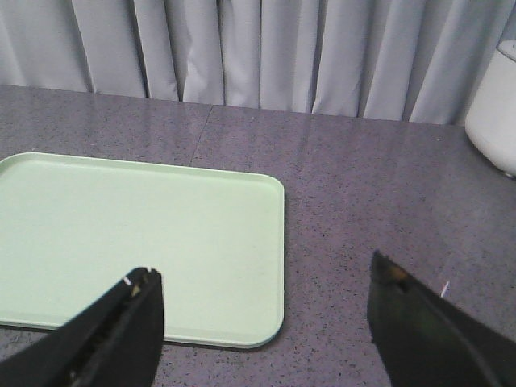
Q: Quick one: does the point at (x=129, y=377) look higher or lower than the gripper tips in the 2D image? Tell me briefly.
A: The point at (x=129, y=377) is lower in the 2D image.
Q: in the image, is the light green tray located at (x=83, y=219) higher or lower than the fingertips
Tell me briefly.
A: The light green tray located at (x=83, y=219) is higher in the image.
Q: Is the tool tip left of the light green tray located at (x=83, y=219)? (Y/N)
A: N.
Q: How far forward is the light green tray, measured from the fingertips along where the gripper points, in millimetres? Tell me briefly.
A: Close to 314 mm.
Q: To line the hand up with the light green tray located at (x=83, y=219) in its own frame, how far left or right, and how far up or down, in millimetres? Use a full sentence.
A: It's 202 mm left and 127 mm down in the gripper's frame.
